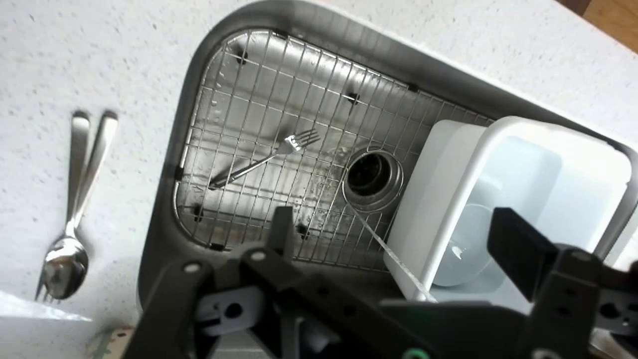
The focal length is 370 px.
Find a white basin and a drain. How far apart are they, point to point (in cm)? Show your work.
White basin: pixel (433, 175), depth ≈ 59.7 cm
Drain: pixel (371, 176), depth ≈ 70.9 cm
Difference in the image plane ≈ 8.6 cm
Depth difference = 70.9 − 59.7 = 11.2 cm
Distance = √(difference in the image plane² + depth difference²) = √(8.6² + 11.2²) = 14.1 cm
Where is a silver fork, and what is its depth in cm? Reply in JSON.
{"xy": [291, 143], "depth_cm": 57.0}
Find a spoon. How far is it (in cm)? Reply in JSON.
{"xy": [66, 267], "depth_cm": 31.0}
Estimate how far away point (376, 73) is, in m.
0.591
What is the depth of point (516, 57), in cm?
40.1
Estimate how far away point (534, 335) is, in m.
0.074
